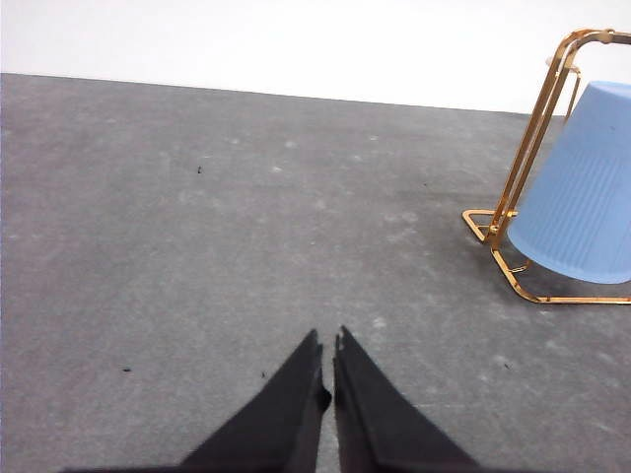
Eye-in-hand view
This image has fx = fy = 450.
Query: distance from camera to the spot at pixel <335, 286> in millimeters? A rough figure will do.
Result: 320 mm
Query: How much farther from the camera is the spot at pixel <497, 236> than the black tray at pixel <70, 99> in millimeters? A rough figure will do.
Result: I can't tell, because I don't see any black tray.
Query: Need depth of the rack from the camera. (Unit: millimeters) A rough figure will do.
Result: 321 mm
